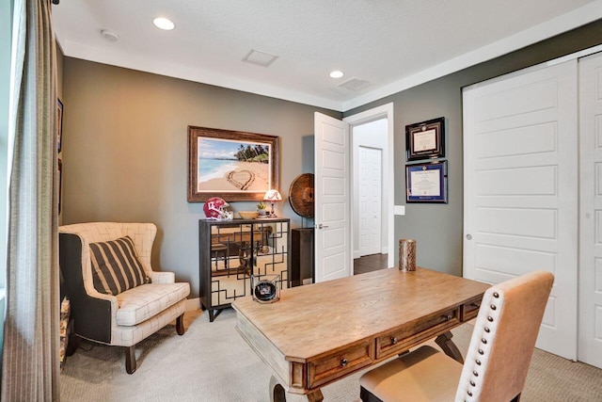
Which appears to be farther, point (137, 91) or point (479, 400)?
point (137, 91)

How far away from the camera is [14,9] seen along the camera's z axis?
1414 millimetres

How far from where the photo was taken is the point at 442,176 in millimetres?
3037

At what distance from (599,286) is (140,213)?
3.95 meters

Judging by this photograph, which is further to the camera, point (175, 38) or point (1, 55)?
point (175, 38)

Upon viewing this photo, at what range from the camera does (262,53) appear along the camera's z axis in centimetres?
281

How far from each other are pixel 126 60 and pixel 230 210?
6.05ft

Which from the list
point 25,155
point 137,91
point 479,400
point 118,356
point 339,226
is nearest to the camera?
point 479,400

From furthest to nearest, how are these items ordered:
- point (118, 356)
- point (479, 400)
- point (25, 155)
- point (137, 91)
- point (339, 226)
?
1. point (339, 226)
2. point (137, 91)
3. point (118, 356)
4. point (25, 155)
5. point (479, 400)

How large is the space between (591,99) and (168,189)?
12.2ft

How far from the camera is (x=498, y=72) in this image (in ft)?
8.57

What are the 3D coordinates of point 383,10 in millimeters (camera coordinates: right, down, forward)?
(618, -1426, 2166)

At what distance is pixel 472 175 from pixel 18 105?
3336 mm

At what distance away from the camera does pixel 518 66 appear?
2.48 meters

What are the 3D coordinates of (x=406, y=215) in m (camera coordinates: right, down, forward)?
(1.25, 0.17, 3.41)

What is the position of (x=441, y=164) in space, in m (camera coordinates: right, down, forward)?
(1.49, -0.39, 3.05)

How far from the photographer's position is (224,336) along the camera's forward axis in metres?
2.62

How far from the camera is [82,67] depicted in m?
2.70

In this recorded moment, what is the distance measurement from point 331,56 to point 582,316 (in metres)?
3.03

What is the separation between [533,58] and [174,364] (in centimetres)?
376

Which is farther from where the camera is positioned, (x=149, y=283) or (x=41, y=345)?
(x=149, y=283)

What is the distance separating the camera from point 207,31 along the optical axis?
7.98 feet

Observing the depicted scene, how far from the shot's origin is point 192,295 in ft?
10.6
